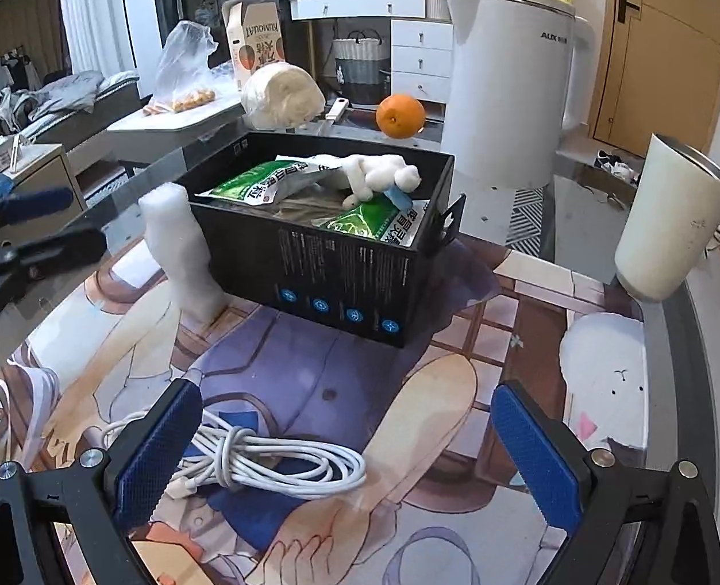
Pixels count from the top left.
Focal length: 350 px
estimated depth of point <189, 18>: 1.874 metres
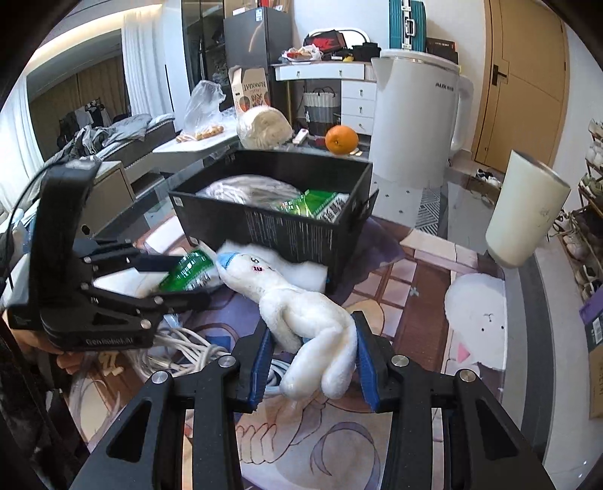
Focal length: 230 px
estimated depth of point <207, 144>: 0.874 metres
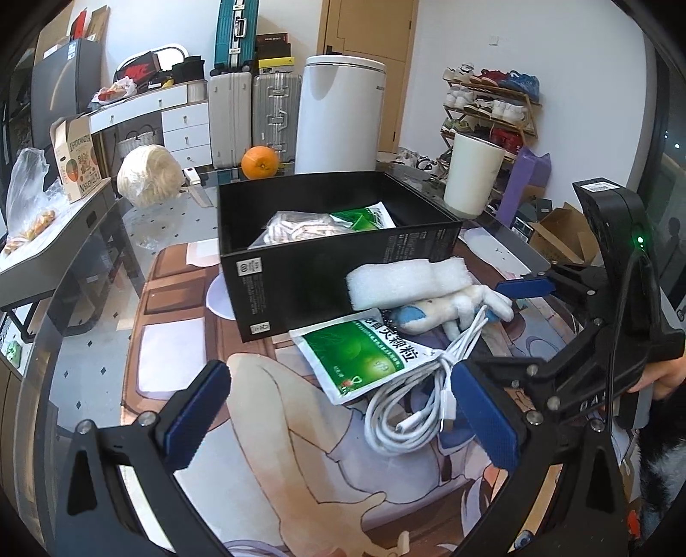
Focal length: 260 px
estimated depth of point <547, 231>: 0.992 metres
